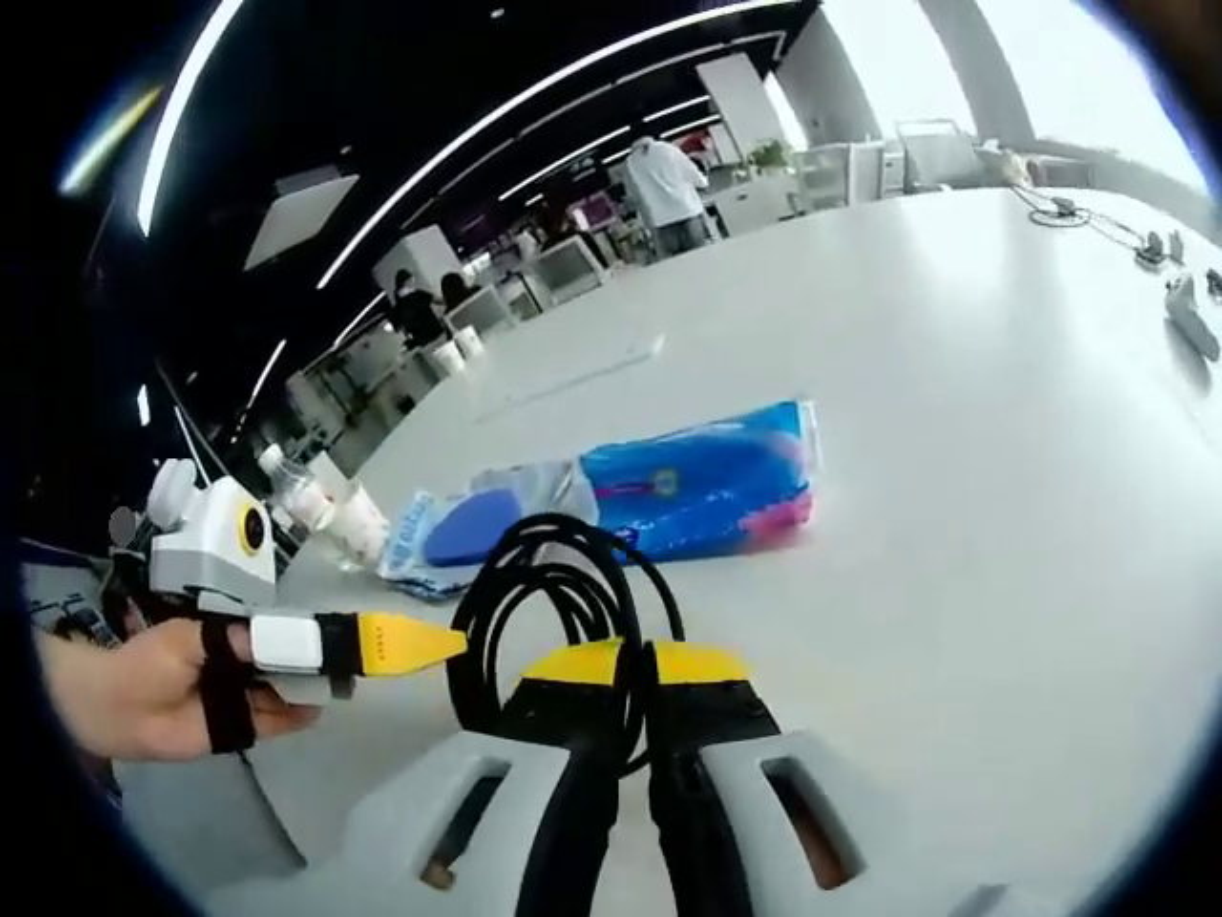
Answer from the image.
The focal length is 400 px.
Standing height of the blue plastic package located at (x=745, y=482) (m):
0.037
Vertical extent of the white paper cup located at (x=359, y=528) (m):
0.076
